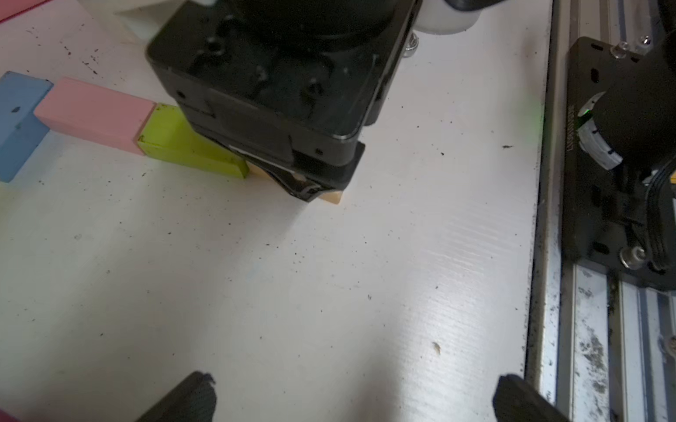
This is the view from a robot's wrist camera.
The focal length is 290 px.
- Check whether the distance from the camera to the point at [105, 48] is below 30 centimetres. (Y/N)
= Y
- Would you say the point at [90, 25] is behind the point at [139, 233], depth-wise, from the camera's view? (Y/N)
= Y
- From the camera's point of view, which is nearer: the point at [430, 123] or the point at [530, 22]?
= point at [430, 123]
